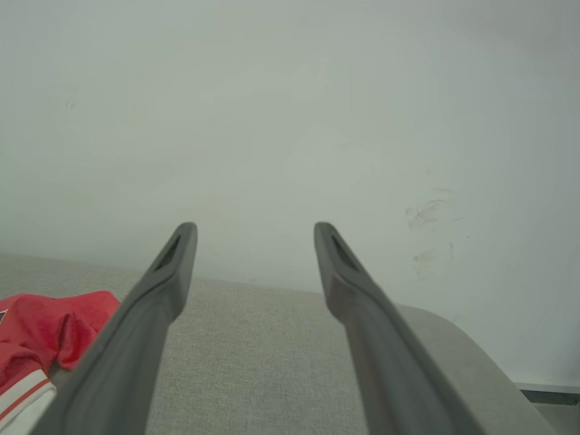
Point x=301, y=340 — depth? (in m) Just the number.
=> 0.360
Tell me how far into the scene point x=477, y=138 sits, measured from the camera. (in m) Just the number.
=> 0.597
What is the Euclidean distance between point x=269, y=34 and point x=536, y=71? (in m) Just the number.
=> 0.492
From where this photo was taken, how far away is point x=566, y=104? (in m) Just the number.
=> 0.588
Where along the depth axis is point x=193, y=78, counting from the camera? (in m) Just the number.
=> 0.531
Can you measure point x=477, y=138 to point x=566, y=104? (in m) Just the number.
=> 0.174
How far into the scene is point x=448, y=72, counting from the camera? (in m) Just the number.
=> 0.560
